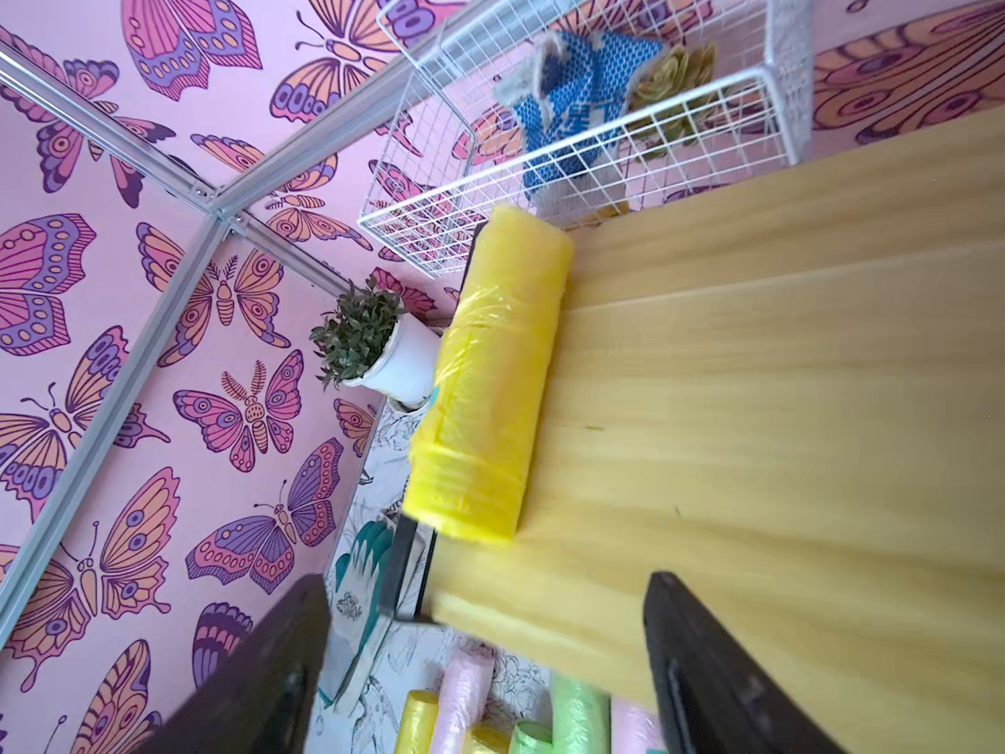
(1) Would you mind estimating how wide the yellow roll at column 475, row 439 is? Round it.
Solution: ~5 cm.
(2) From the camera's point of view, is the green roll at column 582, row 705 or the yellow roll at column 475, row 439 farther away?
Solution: The green roll.
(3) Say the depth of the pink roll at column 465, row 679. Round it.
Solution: ~51 cm.
